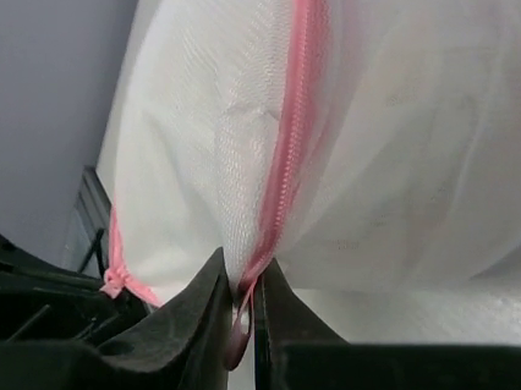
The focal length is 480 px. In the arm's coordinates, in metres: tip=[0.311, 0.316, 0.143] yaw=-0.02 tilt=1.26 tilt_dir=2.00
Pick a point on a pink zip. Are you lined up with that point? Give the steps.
Pink zip: pixel (296, 91)
Spot straight below the gripper: (326, 259)
Gap right in the image: about 0.042 m, after correcting for the viewing angle (in raw pixels, the point is left of the landing spot)
Gap up in the image: about 0.037 m
Image right, in the arm's axes = (cos(yaw), sin(yaw)) = (cos(-0.02), sin(-0.02)) = (1.000, -0.020)
Image up, in the arm's axes = (-sin(yaw), cos(yaw)) = (0.020, 1.000)
Move = gap right * image right + gap up * image up = 0.042 * (1.000, -0.020) + 0.037 * (0.020, 1.000) = (0.043, 0.036) m
New position = tip + move = (0.311, 0.316) + (0.043, 0.036) = (0.354, 0.352) m
Length of the move = sqrt(0.043^2 + 0.036^2) = 0.056 m
Lined up (within 0.02 m)? 0.056 >= 0.02, so no
